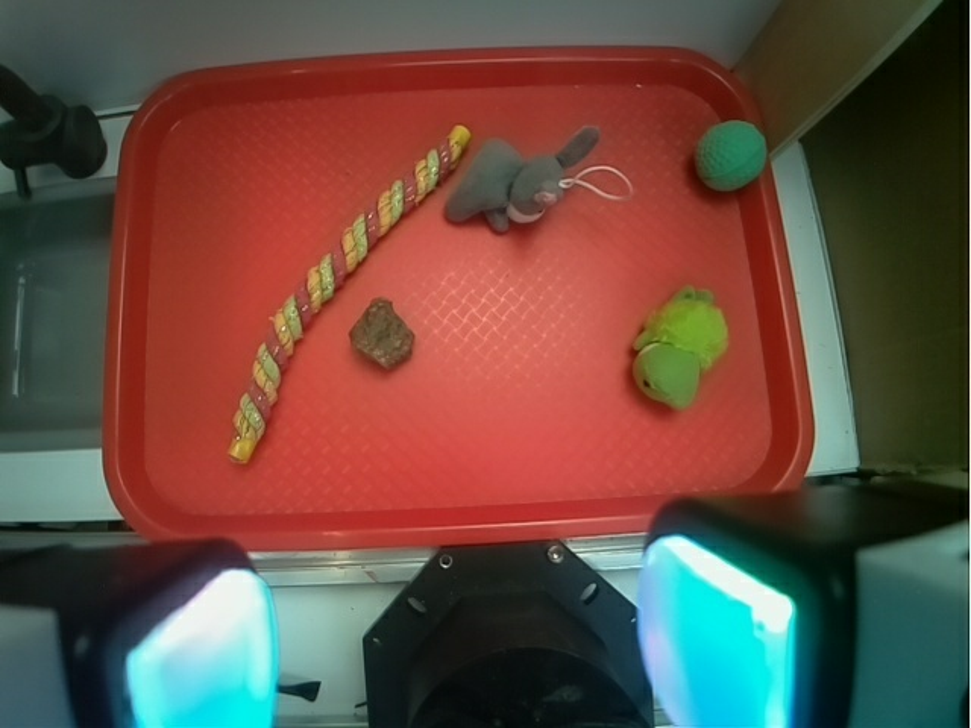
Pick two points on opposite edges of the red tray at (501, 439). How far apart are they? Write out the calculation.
Actual span ≈ 29.5 cm
Opposite edges: (439, 54), (463, 540)
Span in pixels = sqrt((463 - 439)^2 + (540 - 54)^2) = 487 px
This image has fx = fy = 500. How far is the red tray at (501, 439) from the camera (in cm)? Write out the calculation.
Depth = focal length * actual span / span in pixels = 500 * 29.5 / 487 = 30.3 cm
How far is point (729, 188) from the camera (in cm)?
30.2
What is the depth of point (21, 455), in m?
0.289
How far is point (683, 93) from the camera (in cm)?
32.0
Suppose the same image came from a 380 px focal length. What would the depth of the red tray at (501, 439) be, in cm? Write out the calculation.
Depth = focal length * actual span / span in pixels = 380 * 29.5 / 487 = 23.0 cm
